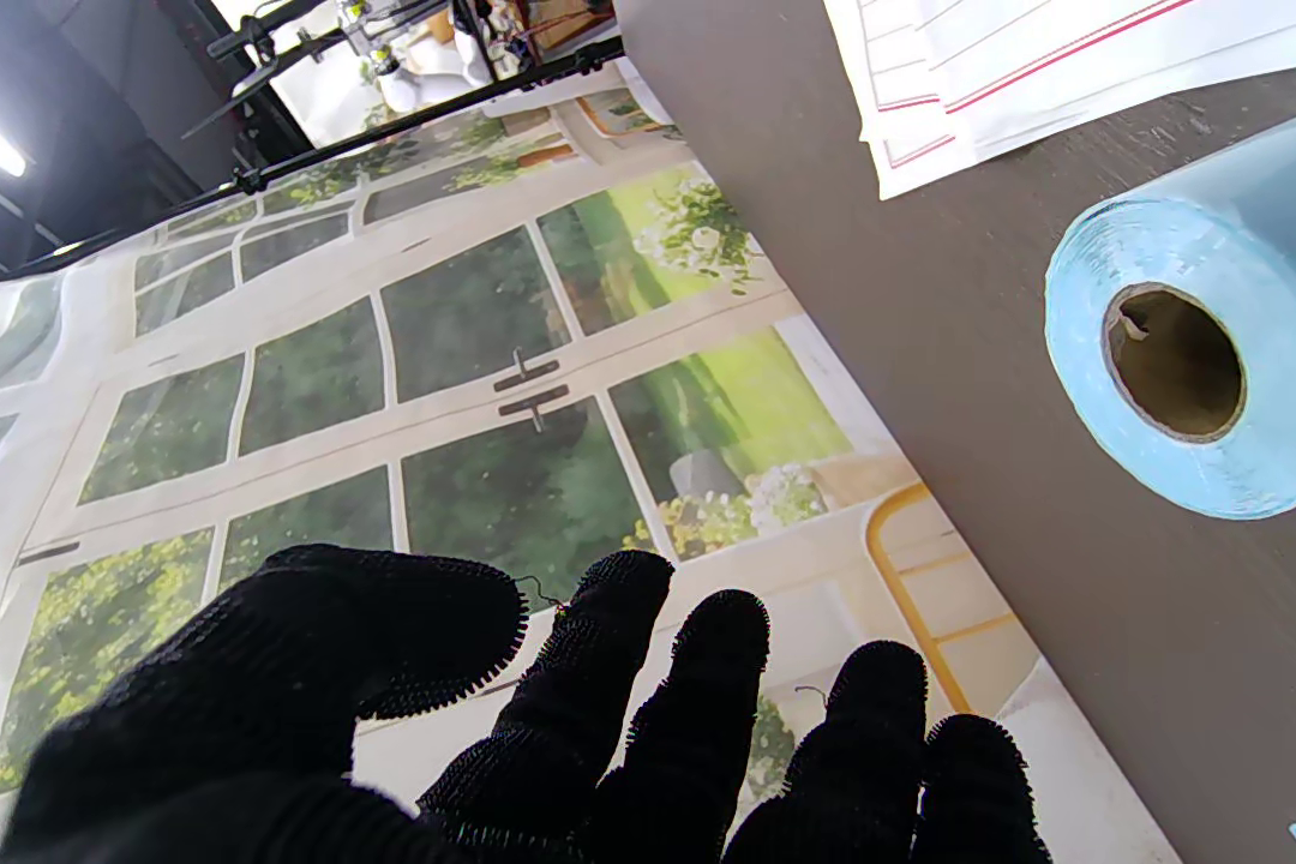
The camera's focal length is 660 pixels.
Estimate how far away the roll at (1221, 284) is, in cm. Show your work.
True size ~ 8.8 cm
Endpoints: (1221, 151), (1221, 517)
Apparent size = 517 - 151 = 366 px
Distance = focal length * true size / apparent size = 660 * 8.8 / 366 = 15.9 cm
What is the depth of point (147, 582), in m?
0.621
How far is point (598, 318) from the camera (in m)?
0.693
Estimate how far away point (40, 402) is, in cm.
84.7
